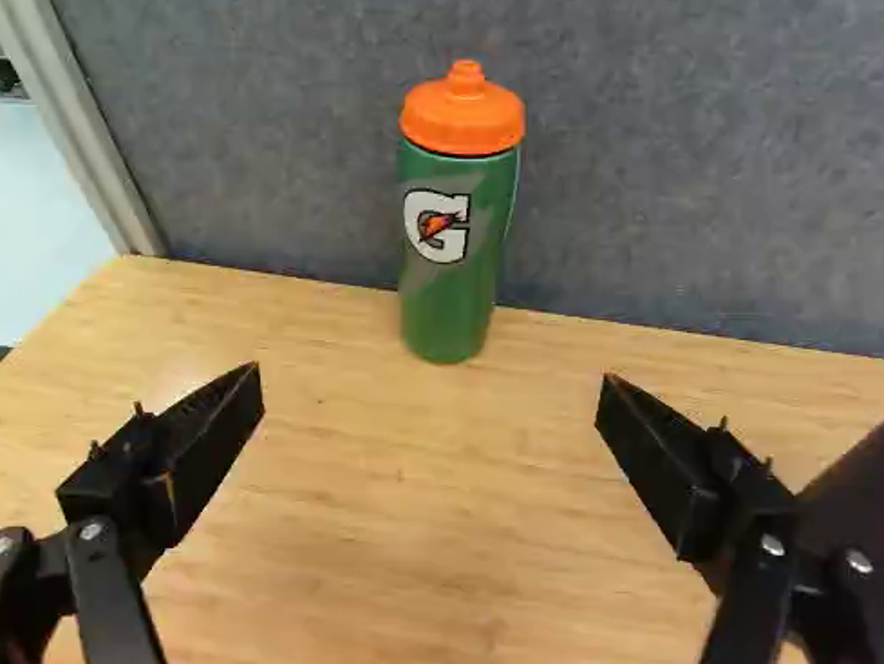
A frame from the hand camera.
Where should a highlight box go to cover the grey divider at pixel (734, 22), left or right? Answer: right
In image pixels, stepping by dx = x of the green bottle at pixel (461, 122) minus x of the grey divider at pixel (734, 22) moves you which way, right or left? Answer: left
